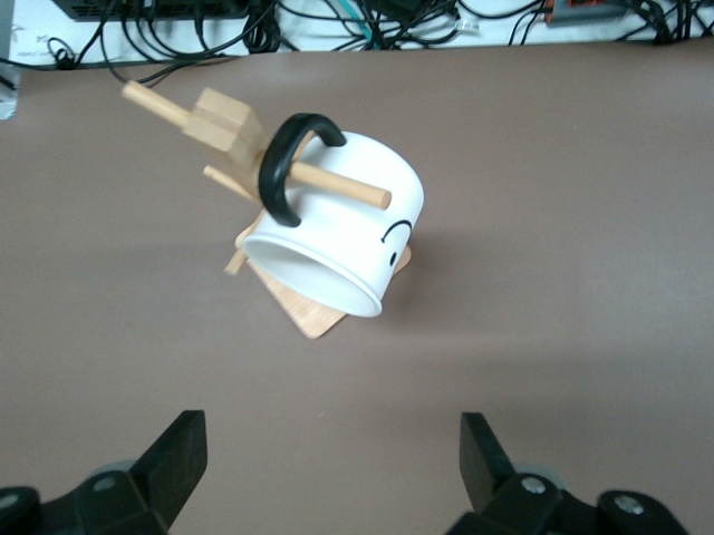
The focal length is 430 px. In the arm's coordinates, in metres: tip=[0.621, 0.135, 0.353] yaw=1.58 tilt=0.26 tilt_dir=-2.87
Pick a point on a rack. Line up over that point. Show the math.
Rack: at (222, 128)
Spot straight below the gripper: (374, 372)
Error right in the image ≈ -0.052 m
Error up in the image ≈ 0.134 m
Image right, in the arm's axes = (cos(yaw), sin(yaw)) = (cos(1.58), sin(1.58)) = (-0.009, 1.000)
Image up, in the arm's axes = (-sin(yaw), cos(yaw)) = (-1.000, -0.009)
Move = error right * image right + error up * image up = -0.052 * (-0.009, 1.000) + 0.134 * (-1.000, -0.009) = (-0.134, -0.053) m
Goal = tip + move = (0.621, 0.135) + (-0.134, -0.053) = (0.487, 0.082) m
Distance to move = sqrt((-0.134)^2 + (-0.053)^2) = 0.144 m
Lined up already (within 0.02 m)? 0.144 >= 0.02, so no
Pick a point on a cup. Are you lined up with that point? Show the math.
Cup: at (340, 230)
Spot straight below the gripper: (374, 372)
Error right in the image ≈ -0.003 m
Error up in the image ≈ 0.097 m
Image right, in the arm's axes = (cos(yaw), sin(yaw)) = (cos(1.58), sin(1.58)) = (-0.009, 1.000)
Image up, in the arm's axes = (-sin(yaw), cos(yaw)) = (-1.000, -0.009)
Move = error right * image right + error up * image up = -0.003 * (-0.009, 1.000) + 0.097 * (-1.000, -0.009) = (-0.097, -0.004) m
Goal = tip + move = (0.621, 0.135) + (-0.097, -0.004) = (0.524, 0.131) m
Distance to move = sqrt((-0.097)^2 + (-0.004)^2) = 0.097 m
Lined up (within 0.02 m)? 0.097 >= 0.02, so no
